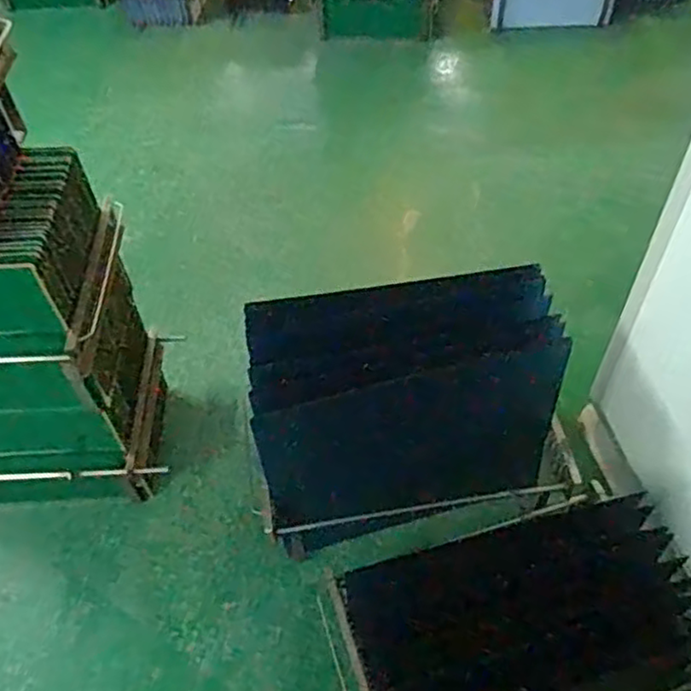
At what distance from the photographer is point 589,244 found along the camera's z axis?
246.1 centimetres

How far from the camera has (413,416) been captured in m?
1.591

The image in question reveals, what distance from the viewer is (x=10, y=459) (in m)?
1.679

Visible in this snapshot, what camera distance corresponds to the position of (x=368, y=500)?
64.01 inches

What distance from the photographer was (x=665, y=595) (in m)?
1.331

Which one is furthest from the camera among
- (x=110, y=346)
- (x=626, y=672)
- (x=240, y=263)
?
(x=240, y=263)

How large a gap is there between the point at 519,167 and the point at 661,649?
1.945 m

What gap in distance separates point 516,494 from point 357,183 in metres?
1.597

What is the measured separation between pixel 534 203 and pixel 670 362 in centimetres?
120.6

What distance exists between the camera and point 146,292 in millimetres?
2144

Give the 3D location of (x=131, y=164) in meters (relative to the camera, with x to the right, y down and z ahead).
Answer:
(-0.850, -0.721, 2.750)

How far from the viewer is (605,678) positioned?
4.422 ft

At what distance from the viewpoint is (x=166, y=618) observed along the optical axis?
1586 mm

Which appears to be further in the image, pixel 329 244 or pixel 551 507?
pixel 329 244

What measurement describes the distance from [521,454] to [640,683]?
1.663ft

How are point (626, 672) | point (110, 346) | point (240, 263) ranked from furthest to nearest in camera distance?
point (240, 263), point (110, 346), point (626, 672)

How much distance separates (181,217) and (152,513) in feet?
3.904

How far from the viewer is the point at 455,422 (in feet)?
5.151

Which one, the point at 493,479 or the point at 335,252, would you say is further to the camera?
the point at 335,252

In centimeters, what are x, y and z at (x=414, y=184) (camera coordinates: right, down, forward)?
(27.5, -64.2, 274.4)

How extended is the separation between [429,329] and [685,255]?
1.747 ft

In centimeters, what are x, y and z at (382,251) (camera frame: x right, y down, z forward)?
(13.2, -33.4, 243.1)
